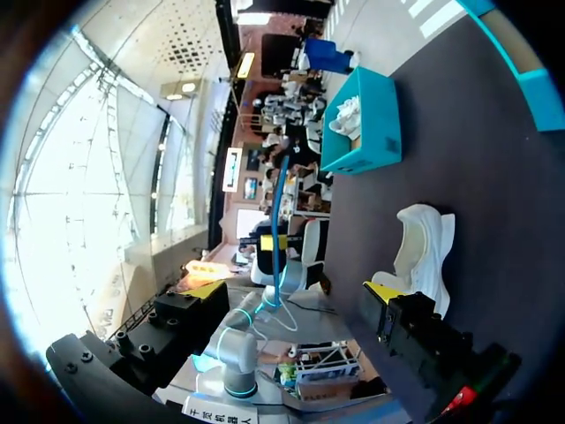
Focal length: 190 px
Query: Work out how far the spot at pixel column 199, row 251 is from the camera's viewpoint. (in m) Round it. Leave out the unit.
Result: 6.8
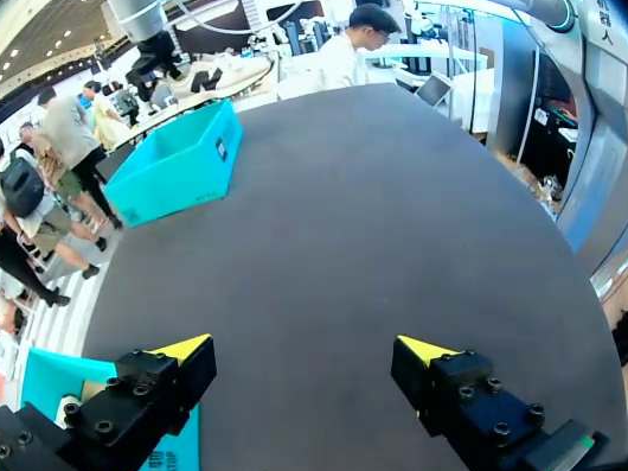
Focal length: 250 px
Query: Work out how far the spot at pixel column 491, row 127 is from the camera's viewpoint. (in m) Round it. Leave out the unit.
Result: 1.6
